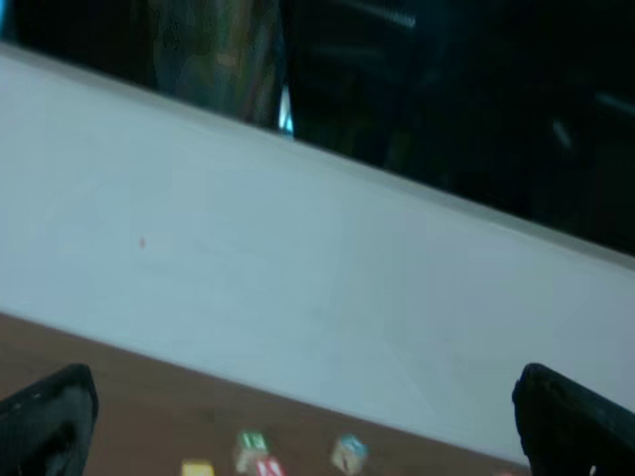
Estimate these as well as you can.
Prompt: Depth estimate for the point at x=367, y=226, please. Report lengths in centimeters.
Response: The point at x=367, y=226 sits about 62.7 centimeters away.

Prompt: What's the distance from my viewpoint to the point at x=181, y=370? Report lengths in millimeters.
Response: Approximately 634 millimeters.

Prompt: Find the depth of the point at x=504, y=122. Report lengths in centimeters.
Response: Close to 68.7 centimeters.

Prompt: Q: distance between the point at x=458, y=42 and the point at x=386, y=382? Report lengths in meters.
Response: roughly 0.533 meters

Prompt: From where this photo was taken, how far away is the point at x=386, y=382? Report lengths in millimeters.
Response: Roughly 673 millimeters.

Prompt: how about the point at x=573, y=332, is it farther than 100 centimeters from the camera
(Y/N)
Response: N

